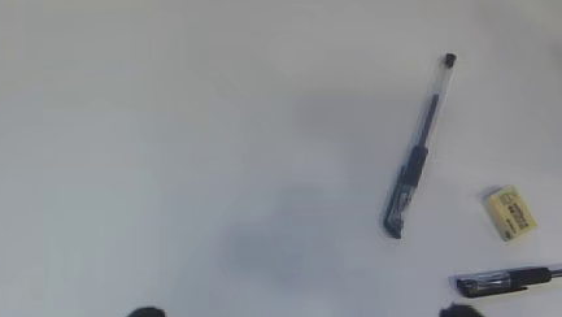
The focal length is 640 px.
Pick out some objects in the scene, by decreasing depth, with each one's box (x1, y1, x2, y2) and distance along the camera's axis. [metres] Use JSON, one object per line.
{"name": "small yellow box", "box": [485, 186, 537, 242], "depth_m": 0.430}
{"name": "black pen", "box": [383, 53, 457, 239], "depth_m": 0.420}

